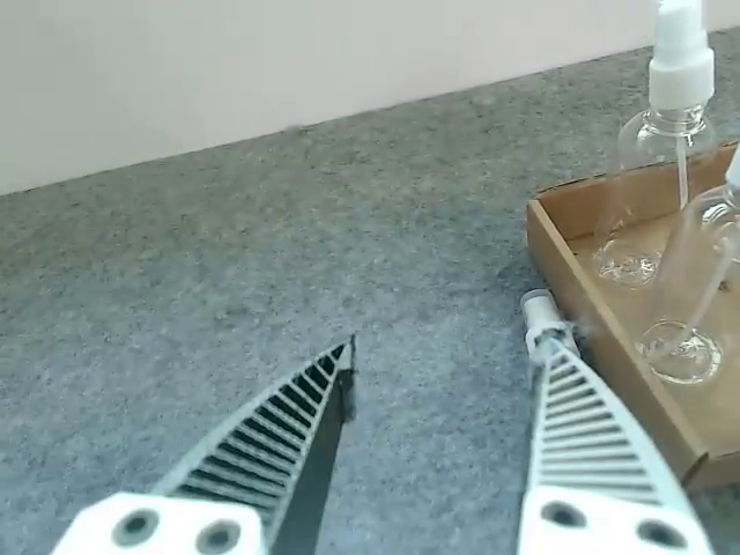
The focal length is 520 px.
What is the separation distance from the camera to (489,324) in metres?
0.285

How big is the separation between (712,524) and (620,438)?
164 millimetres

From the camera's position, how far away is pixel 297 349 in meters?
0.296

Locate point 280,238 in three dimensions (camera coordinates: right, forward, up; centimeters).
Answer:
(-6.2, 36.0, 2.6)

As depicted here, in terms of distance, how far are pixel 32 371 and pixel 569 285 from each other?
315mm

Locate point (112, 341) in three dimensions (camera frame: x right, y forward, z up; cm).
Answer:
(-15.9, 32.4, -4.0)

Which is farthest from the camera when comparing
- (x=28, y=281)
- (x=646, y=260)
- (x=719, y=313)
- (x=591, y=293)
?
(x=28, y=281)

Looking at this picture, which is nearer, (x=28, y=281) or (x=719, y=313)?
(x=719, y=313)

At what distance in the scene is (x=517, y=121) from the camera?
15.78 inches

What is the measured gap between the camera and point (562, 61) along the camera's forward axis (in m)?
0.442

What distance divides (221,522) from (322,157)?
0.365 m

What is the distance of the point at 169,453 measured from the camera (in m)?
0.267

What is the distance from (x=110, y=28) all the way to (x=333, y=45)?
0.164m

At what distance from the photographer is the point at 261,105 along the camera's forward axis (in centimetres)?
43.8

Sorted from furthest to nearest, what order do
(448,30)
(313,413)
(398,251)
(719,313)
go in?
(448,30) → (398,251) → (719,313) → (313,413)

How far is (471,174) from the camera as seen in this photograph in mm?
371

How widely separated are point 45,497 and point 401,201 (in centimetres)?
26.7

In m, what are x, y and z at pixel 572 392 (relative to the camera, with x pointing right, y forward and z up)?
(0.040, 0.103, -0.023)

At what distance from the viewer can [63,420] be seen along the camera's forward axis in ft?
0.959

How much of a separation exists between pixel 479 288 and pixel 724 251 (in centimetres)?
13.0

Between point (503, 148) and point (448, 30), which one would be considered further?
point (448, 30)

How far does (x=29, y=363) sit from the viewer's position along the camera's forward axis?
325mm
